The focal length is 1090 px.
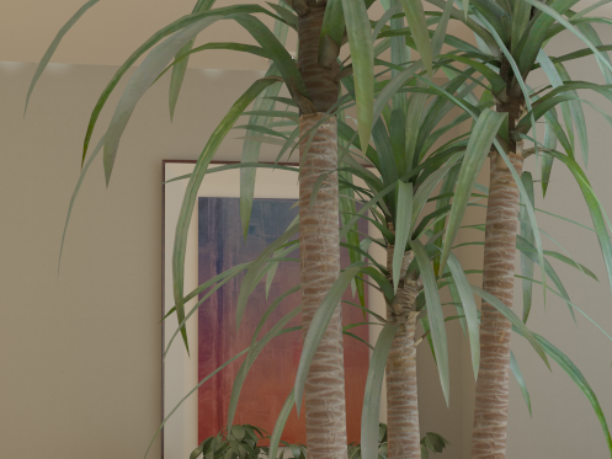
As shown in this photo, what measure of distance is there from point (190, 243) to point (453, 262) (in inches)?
189

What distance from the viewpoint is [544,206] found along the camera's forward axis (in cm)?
516

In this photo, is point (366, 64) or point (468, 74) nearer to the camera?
point (366, 64)

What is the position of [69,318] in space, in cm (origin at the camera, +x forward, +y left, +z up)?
(591, 124, -48)

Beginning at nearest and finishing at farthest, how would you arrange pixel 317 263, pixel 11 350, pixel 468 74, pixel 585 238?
pixel 317 263
pixel 468 74
pixel 585 238
pixel 11 350

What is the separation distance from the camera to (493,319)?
1.25 meters

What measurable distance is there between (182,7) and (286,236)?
13.8 ft

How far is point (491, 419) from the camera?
1233 mm

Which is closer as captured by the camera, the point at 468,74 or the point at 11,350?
the point at 468,74

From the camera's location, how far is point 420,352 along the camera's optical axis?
19.5 feet

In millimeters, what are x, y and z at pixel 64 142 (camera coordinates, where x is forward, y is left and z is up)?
(6086, 1275, 451)

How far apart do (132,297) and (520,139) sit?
483 cm

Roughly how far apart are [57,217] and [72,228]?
0.10 m

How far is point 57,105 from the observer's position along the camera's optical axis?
20.1ft

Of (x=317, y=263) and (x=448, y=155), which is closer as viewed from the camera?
(x=317, y=263)

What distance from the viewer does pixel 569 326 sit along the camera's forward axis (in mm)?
5058

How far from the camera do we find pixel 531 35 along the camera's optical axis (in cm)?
124

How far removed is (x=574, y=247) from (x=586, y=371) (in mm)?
594

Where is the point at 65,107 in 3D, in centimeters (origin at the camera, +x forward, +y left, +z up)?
(612, 127, 64)

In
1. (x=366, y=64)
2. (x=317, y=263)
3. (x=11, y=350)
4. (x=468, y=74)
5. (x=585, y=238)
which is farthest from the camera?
(x=11, y=350)

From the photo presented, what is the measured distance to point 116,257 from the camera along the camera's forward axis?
5980mm

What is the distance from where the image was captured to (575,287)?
5096mm

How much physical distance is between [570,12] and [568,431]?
3.89 meters
